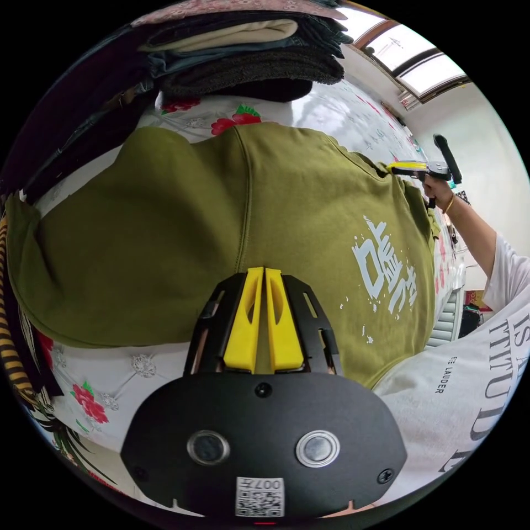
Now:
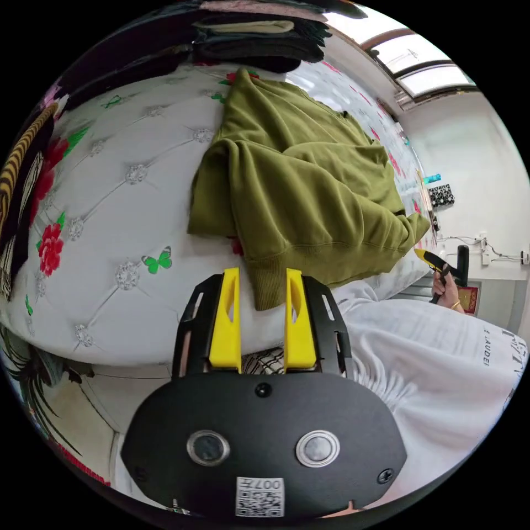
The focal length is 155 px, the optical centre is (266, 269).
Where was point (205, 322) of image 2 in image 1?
on the gripper
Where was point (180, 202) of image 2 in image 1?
hidden
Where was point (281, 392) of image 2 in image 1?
on the gripper
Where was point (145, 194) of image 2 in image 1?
hidden
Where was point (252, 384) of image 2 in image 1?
on the gripper
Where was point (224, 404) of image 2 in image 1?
on the gripper
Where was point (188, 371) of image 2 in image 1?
on the gripper
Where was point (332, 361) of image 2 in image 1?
on the gripper
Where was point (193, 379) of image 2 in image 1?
on the gripper
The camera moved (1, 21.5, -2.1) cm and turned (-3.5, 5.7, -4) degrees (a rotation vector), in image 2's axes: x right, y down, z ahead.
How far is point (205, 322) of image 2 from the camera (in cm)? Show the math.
In image 1: it moves with the camera, so can't triangulate
Estimated depth ≈ 7.6 cm
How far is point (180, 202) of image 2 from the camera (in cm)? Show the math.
In image 1: hidden, so can't triangulate
Estimated depth ≈ 16.2 cm
